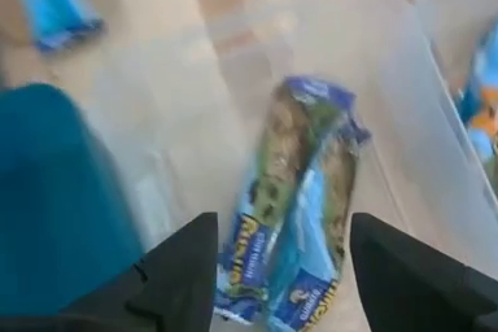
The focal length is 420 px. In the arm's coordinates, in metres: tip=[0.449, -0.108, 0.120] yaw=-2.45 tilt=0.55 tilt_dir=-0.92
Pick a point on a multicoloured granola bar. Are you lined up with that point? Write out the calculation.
Multicoloured granola bar: pixel (298, 201)
Spot straight below the gripper: (259, 231)
Offset right in the picture ≈ 0.020 m
Offset up in the picture ≈ 0.016 m
Picture right, in the arm's axes = (cos(yaw), sin(yaw)) = (cos(-2.45), sin(-2.45)) = (-0.770, -0.638)
Picture up, in the arm's axes = (-sin(yaw), cos(yaw)) = (0.638, -0.770)
Move = offset right * picture right + offset up * picture up = 0.020 * (-0.770, -0.638) + 0.016 * (0.638, -0.770) = (-0.005, -0.025) m
Target = tip + move = (0.449, -0.108) + (-0.005, -0.025) = (0.444, -0.133) m
Distance to move = sqrt((-0.005)^2 + (-0.025)^2) = 0.025 m
Lined up (within 0.02 m)? 0.025 >= 0.02, so no
